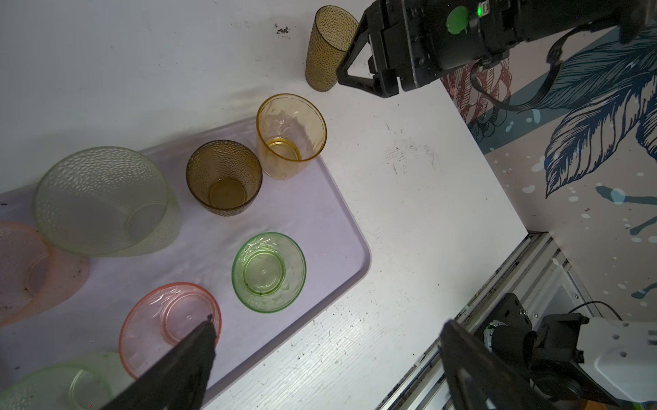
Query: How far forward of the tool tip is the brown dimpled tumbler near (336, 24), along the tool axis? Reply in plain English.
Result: The brown dimpled tumbler near (336, 24) is 37.7 cm ahead.
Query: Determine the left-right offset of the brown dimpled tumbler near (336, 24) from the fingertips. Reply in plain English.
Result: 2.0 cm right, more or less.
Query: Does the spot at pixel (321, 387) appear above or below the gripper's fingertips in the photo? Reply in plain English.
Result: The spot at pixel (321, 387) appears below the gripper's fingertips in the photo.
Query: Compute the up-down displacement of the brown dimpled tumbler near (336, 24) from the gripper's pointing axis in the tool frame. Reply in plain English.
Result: Around 15.5 cm up, I think.
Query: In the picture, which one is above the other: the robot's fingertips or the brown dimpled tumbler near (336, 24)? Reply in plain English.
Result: In the picture, the brown dimpled tumbler near (336, 24) is above the robot's fingertips.
